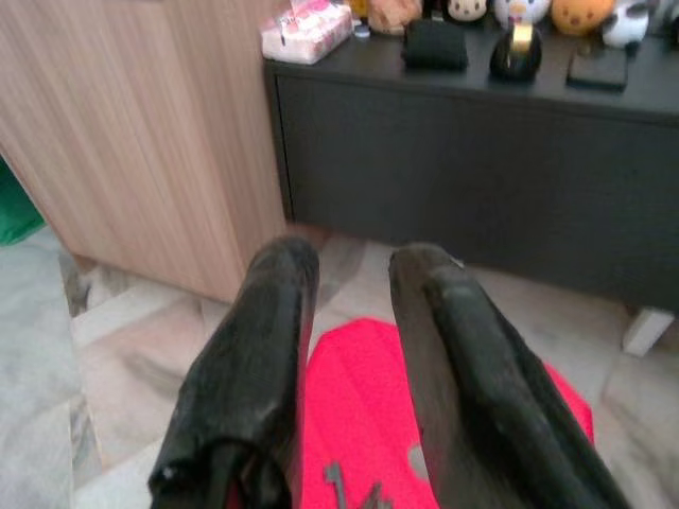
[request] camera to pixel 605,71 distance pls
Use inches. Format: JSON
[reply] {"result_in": 24.4}
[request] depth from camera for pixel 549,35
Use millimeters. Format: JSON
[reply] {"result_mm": 777}
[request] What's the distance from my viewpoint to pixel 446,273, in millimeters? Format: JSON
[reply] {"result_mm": 74}
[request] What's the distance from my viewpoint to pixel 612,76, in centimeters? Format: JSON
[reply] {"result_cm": 60.3}
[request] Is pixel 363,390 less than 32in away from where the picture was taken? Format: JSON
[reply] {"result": true}
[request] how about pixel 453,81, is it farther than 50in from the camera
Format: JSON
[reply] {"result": false}
